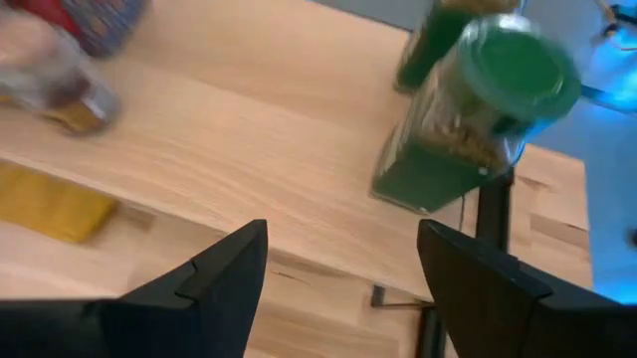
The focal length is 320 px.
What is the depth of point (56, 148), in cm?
18.8
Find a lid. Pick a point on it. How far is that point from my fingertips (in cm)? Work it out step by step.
Where the fingertips would meet: pixel (347, 233), depth ≈ 10.9 cm
Lid: pixel (519, 66), depth ≈ 12.0 cm
Forward = object depth − fingertip depth = 12.0 − 10.9 = 1.1 cm
Right of the fingertips ≈ 6.5 cm
Down from the fingertips ≈ -6.0 cm
Total distance = √(forward² + right² + down²) = √(1.1² + 6.5² + (-6.0)²) = 8.9 cm
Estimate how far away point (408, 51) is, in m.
0.22
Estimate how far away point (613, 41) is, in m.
1.73
